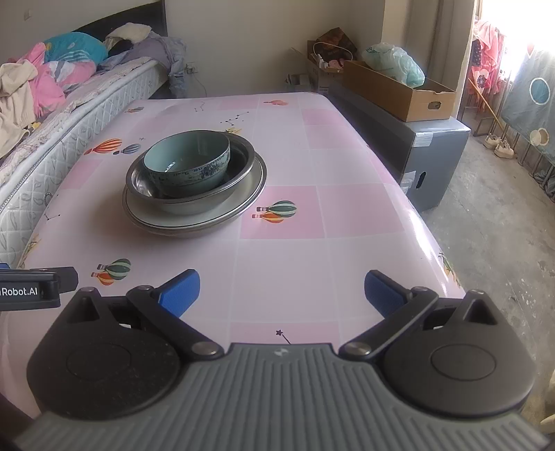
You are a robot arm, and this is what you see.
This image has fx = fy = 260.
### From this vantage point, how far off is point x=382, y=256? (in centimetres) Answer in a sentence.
I'd say 28 cm.

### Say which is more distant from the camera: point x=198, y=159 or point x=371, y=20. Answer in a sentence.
It would be point x=371, y=20.

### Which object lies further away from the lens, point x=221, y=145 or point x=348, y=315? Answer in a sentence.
My answer is point x=221, y=145.

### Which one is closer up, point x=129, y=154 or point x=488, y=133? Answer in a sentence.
Point x=129, y=154 is nearer the lens.

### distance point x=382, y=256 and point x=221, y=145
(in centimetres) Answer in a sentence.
My estimate is 25 cm.

